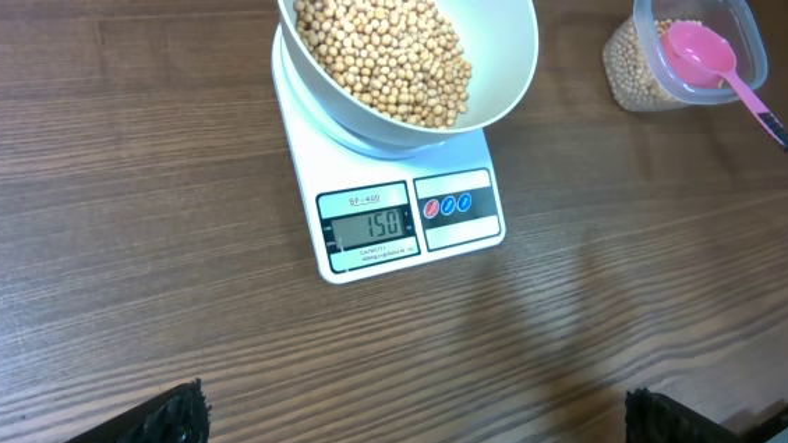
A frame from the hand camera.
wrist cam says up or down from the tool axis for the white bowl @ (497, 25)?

up

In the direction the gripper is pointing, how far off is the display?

22.1 cm

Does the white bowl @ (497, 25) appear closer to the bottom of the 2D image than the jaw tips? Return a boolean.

false

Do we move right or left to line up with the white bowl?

right

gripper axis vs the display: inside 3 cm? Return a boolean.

false

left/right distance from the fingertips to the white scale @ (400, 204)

left: 2.0 cm

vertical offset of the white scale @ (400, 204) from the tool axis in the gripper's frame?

down: 4.1 cm

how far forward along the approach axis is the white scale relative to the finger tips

23.7 cm

